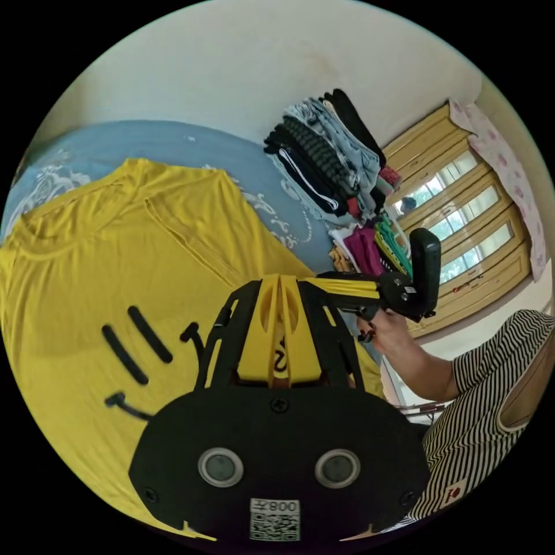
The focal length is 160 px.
Q: From the camera's viewpoint, is point (x=139, y=289) closer in than point (x=380, y=392)? Write 1 for yes and 0 for no.
A: 1
Q: depth of point (x=230, y=215)
(Unit: m) Round it. Leave out the unit.
A: 0.29
Q: Of point (x=225, y=284) and point (x=167, y=276), which one is farther from the camera?
A: point (x=225, y=284)
